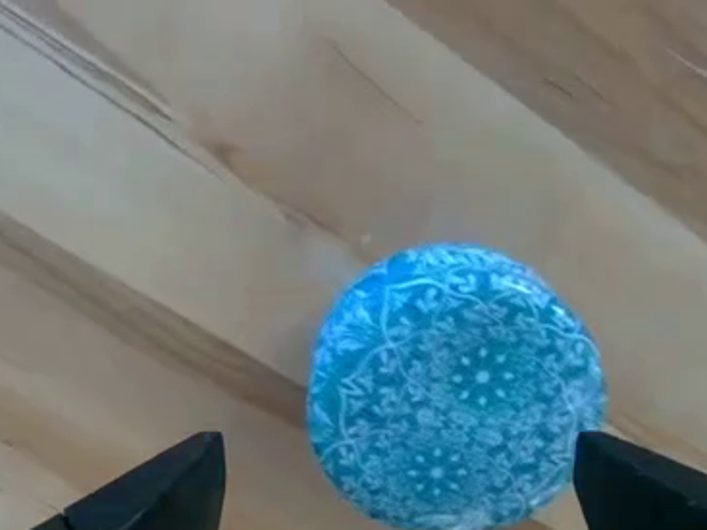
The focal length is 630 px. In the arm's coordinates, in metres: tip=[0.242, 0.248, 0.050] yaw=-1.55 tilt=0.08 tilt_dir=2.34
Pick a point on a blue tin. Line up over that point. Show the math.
Blue tin: at (457, 386)
Going straight down, the gripper lands at: (410, 395)
Gap right in the image ≈ 0.009 m
Gap up in the image ≈ 0.002 m
Image right, in the arm's axes = (cos(yaw), sin(yaw)) = (cos(-1.55), sin(-1.55)) = (0.021, -1.000)
Image up, in the arm's axes = (-sin(yaw), cos(yaw)) = (1.000, 0.021)
Move = gap right * image right + gap up * image up = 0.009 * (0.021, -1.000) + 0.002 * (1.000, 0.021) = (0.002, -0.009) m
Target = tip + move = (0.242, 0.248) + (0.002, -0.009) = (0.244, 0.239) m
Length of the move = sqrt(0.002^2 + (-0.009)^2) = 0.009 m
Lined up before moving (within 0.02 m)? 0.009 < 0.02, so yes
